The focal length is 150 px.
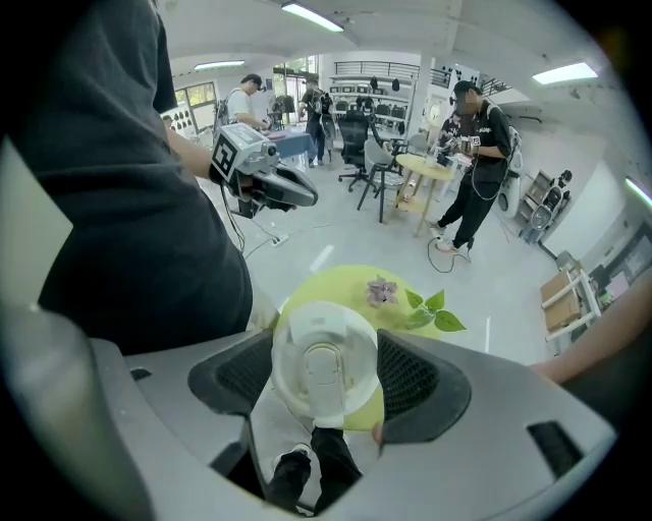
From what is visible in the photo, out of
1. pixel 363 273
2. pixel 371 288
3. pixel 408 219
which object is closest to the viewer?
pixel 371 288

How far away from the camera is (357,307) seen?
46.1 centimetres

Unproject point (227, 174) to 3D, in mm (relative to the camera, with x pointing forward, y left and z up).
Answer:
(207, 161, 133)

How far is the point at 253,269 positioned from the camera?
129.6 cm

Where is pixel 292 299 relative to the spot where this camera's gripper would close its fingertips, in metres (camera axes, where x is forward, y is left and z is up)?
(0.377, 0.102, -0.091)

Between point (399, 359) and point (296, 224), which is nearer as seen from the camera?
point (399, 359)

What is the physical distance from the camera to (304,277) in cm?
126.3

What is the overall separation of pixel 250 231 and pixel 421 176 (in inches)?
78.41

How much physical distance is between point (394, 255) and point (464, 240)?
82.7cm

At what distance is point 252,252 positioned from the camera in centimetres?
140.3

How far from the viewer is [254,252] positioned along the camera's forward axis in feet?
4.598

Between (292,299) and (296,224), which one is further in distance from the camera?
(296,224)

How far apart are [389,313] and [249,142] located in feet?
1.775

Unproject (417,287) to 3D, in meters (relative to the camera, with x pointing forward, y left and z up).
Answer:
(1.212, -0.794, -0.278)

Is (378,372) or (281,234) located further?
(281,234)

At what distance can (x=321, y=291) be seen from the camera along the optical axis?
502mm

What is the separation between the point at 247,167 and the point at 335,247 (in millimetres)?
1283

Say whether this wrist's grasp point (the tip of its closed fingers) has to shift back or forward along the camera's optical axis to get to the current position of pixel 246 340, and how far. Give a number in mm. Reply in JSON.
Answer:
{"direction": "back", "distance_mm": 42}

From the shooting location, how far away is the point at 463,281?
1224mm

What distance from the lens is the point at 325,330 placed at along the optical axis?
87mm

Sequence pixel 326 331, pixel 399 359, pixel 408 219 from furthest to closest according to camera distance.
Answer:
pixel 408 219 → pixel 326 331 → pixel 399 359

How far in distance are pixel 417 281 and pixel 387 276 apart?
957 millimetres

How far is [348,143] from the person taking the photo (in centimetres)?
178.2

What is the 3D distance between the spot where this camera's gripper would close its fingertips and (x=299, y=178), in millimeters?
261

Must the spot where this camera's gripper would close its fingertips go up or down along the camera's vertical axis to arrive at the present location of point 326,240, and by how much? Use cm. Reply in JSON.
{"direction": "up", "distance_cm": 20.5}

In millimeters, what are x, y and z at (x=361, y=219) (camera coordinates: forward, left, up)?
(1733, -404, 426)

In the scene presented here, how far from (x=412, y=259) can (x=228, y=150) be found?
1.576 m
